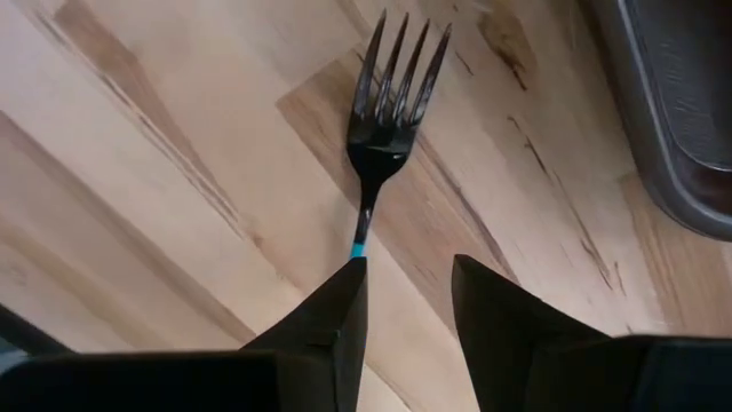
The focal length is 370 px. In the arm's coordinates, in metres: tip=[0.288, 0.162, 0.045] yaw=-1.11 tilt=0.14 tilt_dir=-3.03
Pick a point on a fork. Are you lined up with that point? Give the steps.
Fork: pixel (383, 103)
Where the gripper would land: (403, 183)
Gap right in the picture: about -0.009 m
Gap up in the picture: about 0.035 m
Picture right, in the arm's axes = (cos(yaw), sin(yaw)) = (cos(-1.11), sin(-1.11)) = (0.445, -0.896)
Picture up, in the arm's axes = (-sin(yaw), cos(yaw)) = (0.896, 0.445)
Move = gap right * picture right + gap up * picture up = -0.009 * (0.445, -0.896) + 0.035 * (0.896, 0.445) = (0.027, 0.024) m
Target = tip + move = (0.288, 0.162) + (0.027, 0.024) = (0.315, 0.186) m
Length of the move = sqrt(0.027^2 + 0.024^2) = 0.036 m
Lined up (within 0.02 m)? 0.036 >= 0.02, so no
